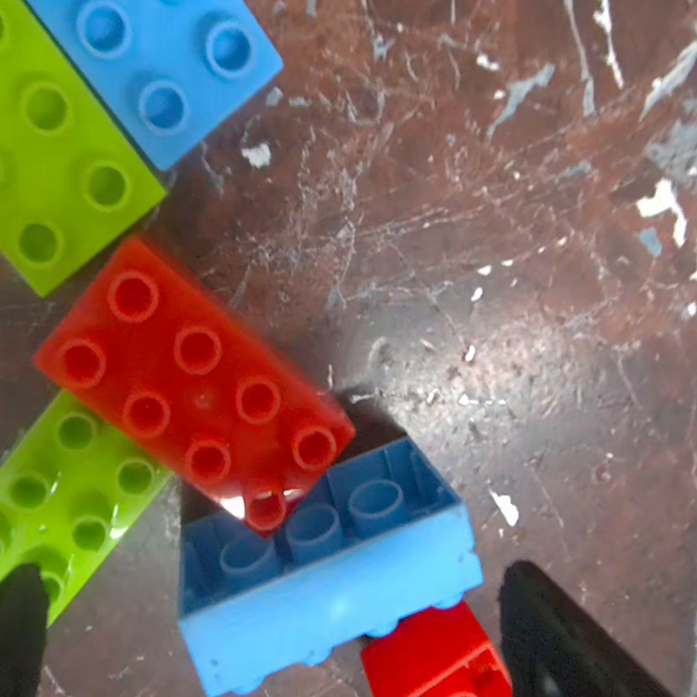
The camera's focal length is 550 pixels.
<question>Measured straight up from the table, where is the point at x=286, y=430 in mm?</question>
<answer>The point at x=286, y=430 is 20mm above the table.</answer>
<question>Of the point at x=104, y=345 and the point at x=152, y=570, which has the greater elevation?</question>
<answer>The one that's higher is the point at x=104, y=345.</answer>
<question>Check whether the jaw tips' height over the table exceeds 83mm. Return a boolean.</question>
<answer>False.</answer>
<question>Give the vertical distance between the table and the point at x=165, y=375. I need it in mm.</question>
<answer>Measured up from the table, the point at x=165, y=375 is at 20mm.</answer>
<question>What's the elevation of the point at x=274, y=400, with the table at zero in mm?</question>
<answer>The point at x=274, y=400 is 24mm above the table.</answer>
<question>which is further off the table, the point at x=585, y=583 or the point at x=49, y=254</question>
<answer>The one that's higher is the point at x=49, y=254.</answer>
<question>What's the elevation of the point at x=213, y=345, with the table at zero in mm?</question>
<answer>Measured up from the table, the point at x=213, y=345 is at 22mm.</answer>
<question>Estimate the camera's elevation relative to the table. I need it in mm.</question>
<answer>The lens's height over the table is 130mm.</answer>
